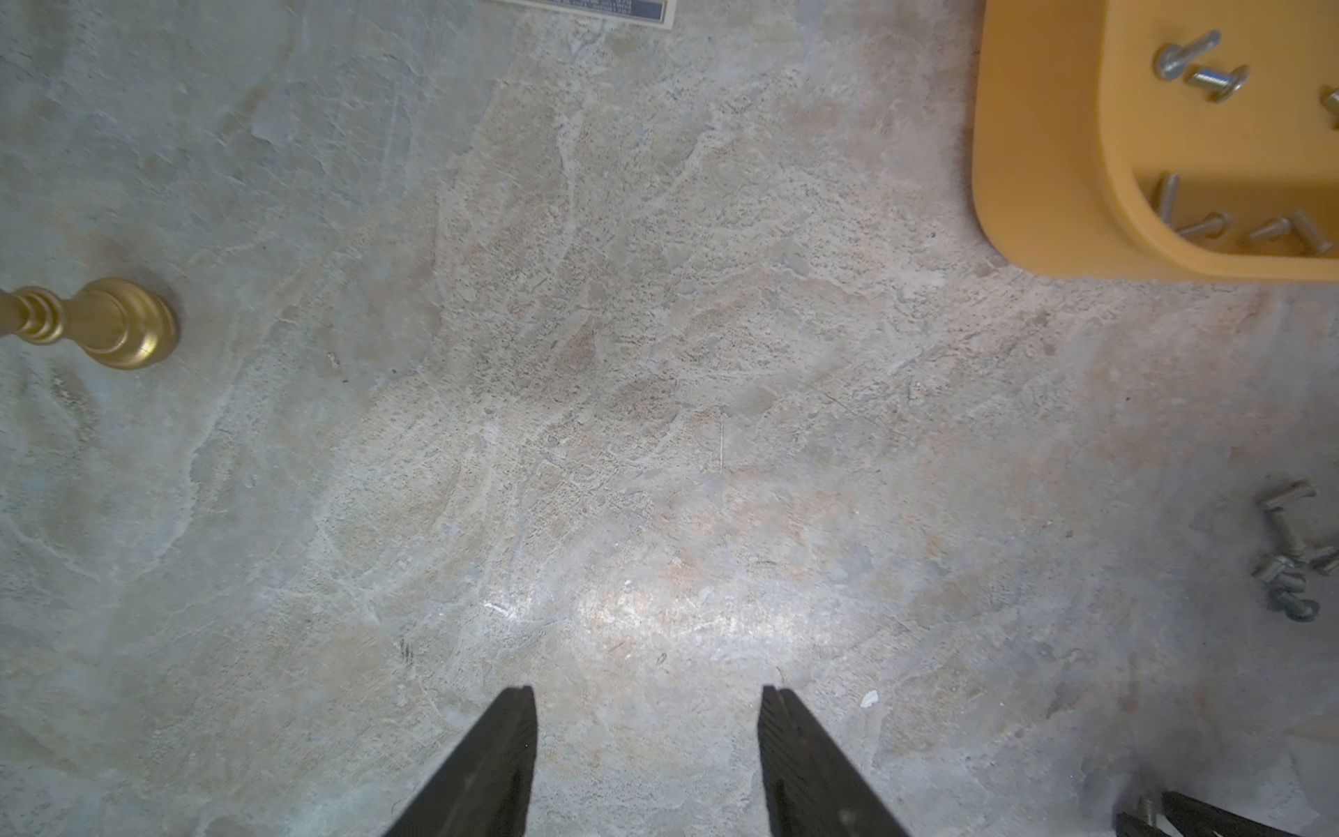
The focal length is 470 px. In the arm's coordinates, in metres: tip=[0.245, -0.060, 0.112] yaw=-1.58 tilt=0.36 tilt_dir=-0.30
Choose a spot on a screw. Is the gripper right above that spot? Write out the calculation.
Screw: pixel (1174, 56)
Where the gripper would land: (627, 536)
Error right in the picture ≈ 0.212 m
Error up in the picture ≈ 0.175 m
Picture right, in the arm's axes = (cos(yaw), sin(yaw)) = (cos(-1.58), sin(-1.58)) = (-0.009, -1.000)
Picture up, in the arm's axes = (-sin(yaw), cos(yaw)) = (1.000, -0.009)
Move = error right × picture right + error up × picture up = 0.212 × (-0.009, -1.000) + 0.175 × (1.000, -0.009) = (0.173, -0.214) m
New position = tip + move = (0.245, -0.060) + (0.173, -0.214) = (0.418, -0.274) m
Length of the move = √(0.173² + (-0.214)²) = 0.275 m
Lined up (within 0.02 m)? 0.275 ≥ 0.02, so no
